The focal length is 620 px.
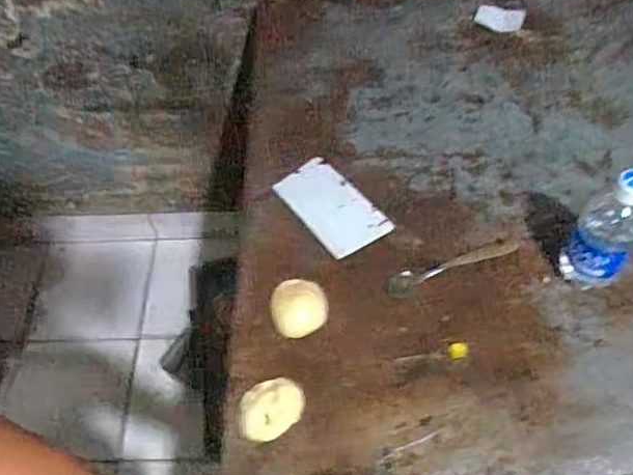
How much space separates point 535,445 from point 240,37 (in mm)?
785

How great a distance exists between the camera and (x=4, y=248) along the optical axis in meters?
1.69

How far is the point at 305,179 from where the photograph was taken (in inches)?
31.96

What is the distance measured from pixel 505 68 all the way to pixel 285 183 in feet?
1.25

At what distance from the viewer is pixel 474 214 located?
0.78 meters

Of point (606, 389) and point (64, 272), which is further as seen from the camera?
point (64, 272)

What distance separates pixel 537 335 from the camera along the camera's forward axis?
2.269 ft

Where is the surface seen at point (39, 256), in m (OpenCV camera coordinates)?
(-0.767, 0.053, 1.710)

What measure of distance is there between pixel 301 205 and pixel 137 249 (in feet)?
3.42

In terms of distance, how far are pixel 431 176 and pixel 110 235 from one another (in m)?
1.18

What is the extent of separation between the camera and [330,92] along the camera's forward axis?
0.98 m

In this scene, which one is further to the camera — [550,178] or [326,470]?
[550,178]

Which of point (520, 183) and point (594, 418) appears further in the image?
point (520, 183)

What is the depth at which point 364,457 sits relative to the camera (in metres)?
0.63

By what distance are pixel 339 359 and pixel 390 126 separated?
1.187ft

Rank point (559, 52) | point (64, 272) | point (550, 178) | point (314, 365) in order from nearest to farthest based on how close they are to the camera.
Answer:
point (314, 365) < point (550, 178) < point (559, 52) < point (64, 272)

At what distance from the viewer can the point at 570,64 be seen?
897 mm

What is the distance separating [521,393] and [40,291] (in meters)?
1.42

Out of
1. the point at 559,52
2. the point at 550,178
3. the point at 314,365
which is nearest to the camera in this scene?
the point at 314,365

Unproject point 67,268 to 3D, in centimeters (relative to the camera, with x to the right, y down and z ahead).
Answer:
(-69.1, 8.5, 171.6)

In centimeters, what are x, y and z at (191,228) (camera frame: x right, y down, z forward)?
(-33.5, -2.3, 166.5)

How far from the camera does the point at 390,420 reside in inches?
25.44

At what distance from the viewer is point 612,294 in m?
0.71
